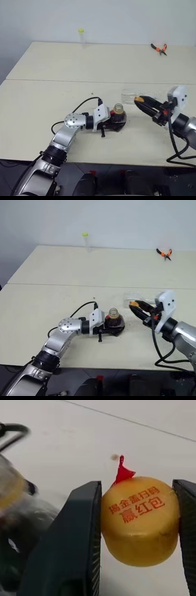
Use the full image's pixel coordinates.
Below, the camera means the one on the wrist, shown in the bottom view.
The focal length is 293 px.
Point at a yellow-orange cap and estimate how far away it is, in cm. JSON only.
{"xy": [140, 519], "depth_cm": 8.6}
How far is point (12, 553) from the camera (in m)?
0.140
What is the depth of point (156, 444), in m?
0.408
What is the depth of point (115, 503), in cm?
9.3
